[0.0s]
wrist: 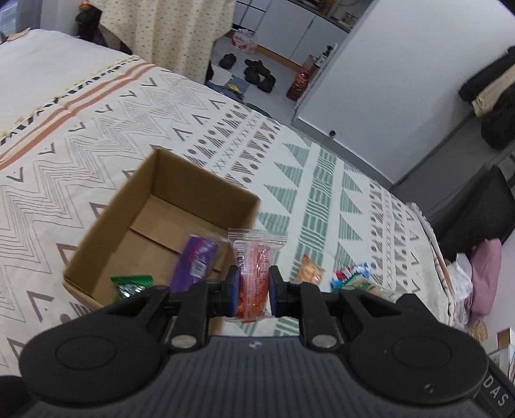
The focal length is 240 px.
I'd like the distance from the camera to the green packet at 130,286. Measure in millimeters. Close to 228mm.
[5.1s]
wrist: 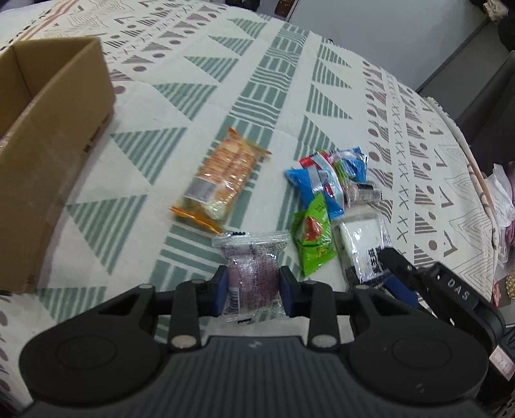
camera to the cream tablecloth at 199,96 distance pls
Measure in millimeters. Approximately 242mm.
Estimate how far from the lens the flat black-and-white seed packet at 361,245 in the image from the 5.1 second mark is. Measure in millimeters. Somewhere near 205mm.
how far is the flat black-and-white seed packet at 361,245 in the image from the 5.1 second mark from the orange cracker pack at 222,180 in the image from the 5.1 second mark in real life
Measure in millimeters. Estimated: 136mm.
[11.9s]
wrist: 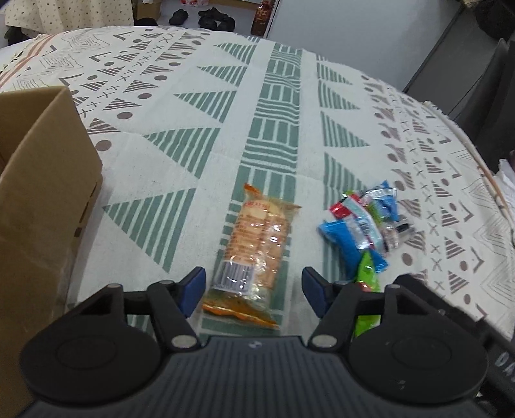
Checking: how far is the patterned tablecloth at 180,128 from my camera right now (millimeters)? Roughly 219mm from the viewpoint.
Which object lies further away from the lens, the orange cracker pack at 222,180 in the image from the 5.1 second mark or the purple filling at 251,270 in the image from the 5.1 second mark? The orange cracker pack lies farther out.
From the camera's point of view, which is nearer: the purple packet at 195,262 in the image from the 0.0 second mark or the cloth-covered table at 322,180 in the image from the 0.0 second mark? Pretty sure it's the purple packet.
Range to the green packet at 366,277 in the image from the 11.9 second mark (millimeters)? Roughly 155mm from the viewpoint.
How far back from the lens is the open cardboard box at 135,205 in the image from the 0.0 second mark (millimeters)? Maybe 289mm.
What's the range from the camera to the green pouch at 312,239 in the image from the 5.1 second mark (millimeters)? Close to 187mm.
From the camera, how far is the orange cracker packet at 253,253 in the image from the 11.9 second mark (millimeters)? Its depth is about 151mm.
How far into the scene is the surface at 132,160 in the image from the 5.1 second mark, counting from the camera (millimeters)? I'd say 193mm.
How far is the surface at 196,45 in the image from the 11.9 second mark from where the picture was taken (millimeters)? About 320mm from the camera.
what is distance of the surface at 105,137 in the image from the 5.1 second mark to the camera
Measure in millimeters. 193mm.
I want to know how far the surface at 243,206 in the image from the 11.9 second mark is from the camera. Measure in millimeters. Maybe 173mm.
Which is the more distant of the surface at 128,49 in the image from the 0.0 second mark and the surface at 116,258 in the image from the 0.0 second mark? The farther one is the surface at 128,49 in the image from the 0.0 second mark.
